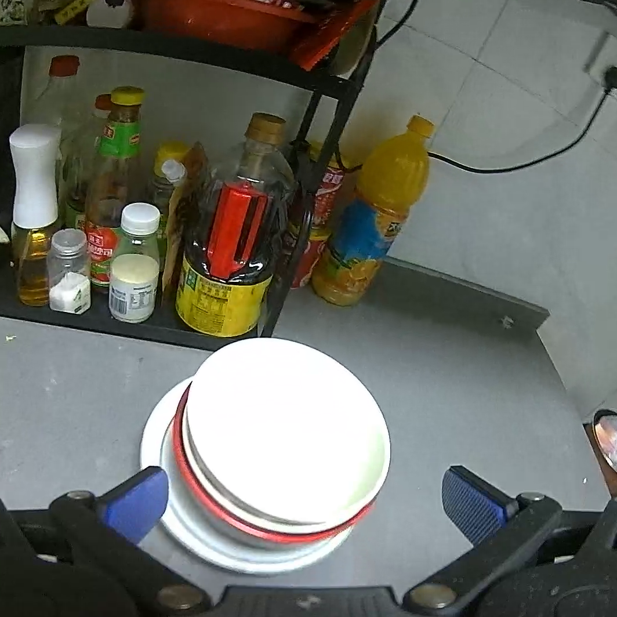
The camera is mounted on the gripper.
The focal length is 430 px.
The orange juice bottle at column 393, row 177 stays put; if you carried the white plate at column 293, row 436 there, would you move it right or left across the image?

right

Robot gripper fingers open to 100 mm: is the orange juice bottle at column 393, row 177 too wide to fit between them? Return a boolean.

False

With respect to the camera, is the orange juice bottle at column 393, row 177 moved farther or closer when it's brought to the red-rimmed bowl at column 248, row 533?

closer

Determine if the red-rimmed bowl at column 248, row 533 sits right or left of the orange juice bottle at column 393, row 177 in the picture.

left

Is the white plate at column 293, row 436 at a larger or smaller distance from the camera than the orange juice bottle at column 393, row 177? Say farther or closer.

closer

